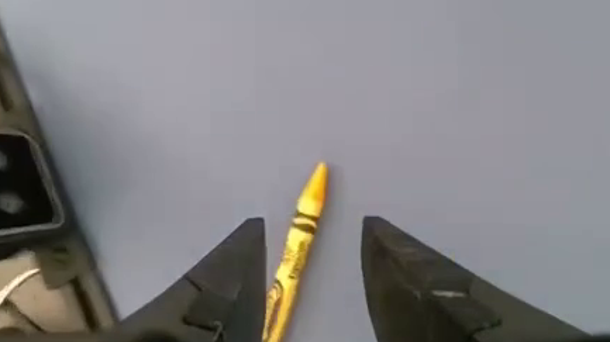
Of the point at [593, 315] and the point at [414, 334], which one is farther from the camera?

point at [593, 315]

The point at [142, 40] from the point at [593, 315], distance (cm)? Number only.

19.3

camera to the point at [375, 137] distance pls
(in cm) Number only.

16.7

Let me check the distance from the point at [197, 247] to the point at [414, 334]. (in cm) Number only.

12.1

